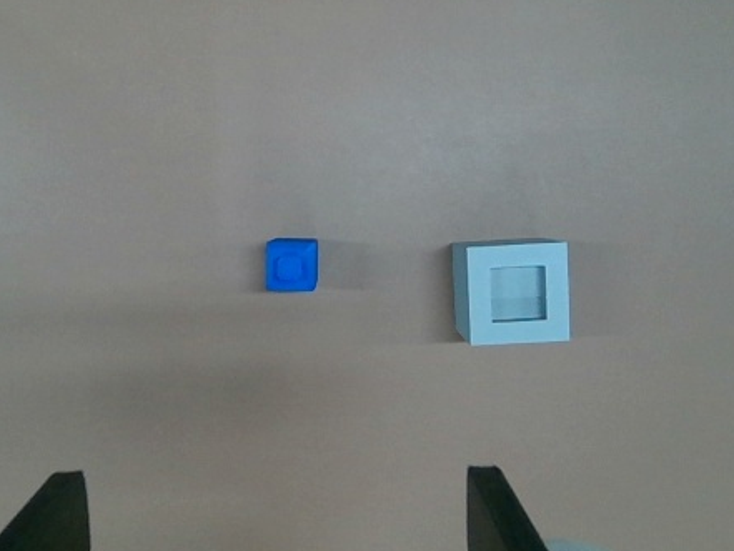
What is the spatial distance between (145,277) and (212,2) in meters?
0.289

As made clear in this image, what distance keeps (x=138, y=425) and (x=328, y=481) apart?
210 mm

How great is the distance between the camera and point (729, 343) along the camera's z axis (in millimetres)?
686

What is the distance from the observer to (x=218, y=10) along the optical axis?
2.057 feet

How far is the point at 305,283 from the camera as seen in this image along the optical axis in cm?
59.5

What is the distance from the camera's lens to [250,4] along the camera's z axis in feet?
2.059

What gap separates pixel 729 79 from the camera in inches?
25.80

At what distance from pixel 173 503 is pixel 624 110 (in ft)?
2.039

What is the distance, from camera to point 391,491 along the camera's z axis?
0.690 meters

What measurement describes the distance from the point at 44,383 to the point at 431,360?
0.410 meters

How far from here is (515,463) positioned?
2.268ft

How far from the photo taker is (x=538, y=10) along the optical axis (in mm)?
640

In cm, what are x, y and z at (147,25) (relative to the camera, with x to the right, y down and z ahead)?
(-22.4, -25.4, 62.6)

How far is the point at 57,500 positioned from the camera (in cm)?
12.4

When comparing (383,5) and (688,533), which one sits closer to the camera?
(383,5)

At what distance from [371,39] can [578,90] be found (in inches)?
8.43

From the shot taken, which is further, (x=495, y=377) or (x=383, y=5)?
(x=495, y=377)

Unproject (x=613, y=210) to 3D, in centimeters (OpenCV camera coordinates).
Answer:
(24.9, -6.7, 66.6)

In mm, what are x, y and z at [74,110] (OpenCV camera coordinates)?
(-302, -170, 632)

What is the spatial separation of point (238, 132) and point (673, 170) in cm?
44.2
